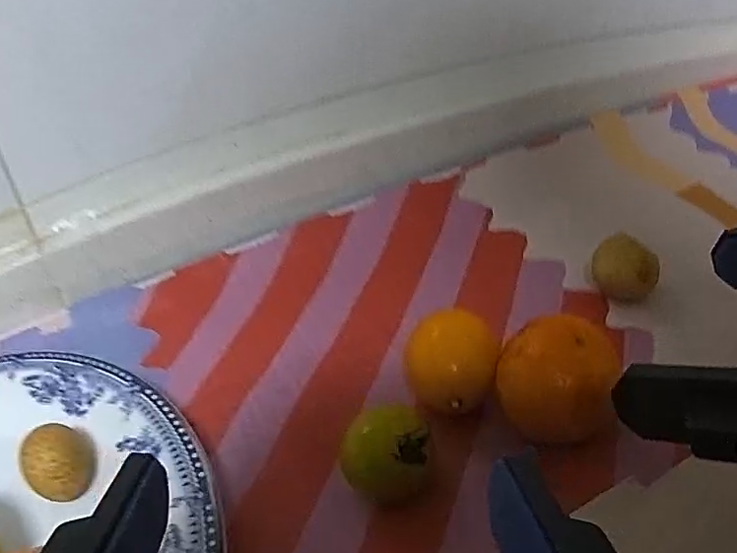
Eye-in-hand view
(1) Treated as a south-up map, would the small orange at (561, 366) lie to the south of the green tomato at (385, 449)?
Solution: Yes
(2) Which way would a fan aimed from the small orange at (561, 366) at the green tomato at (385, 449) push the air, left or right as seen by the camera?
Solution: Left
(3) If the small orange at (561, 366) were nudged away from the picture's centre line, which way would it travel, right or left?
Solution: Right
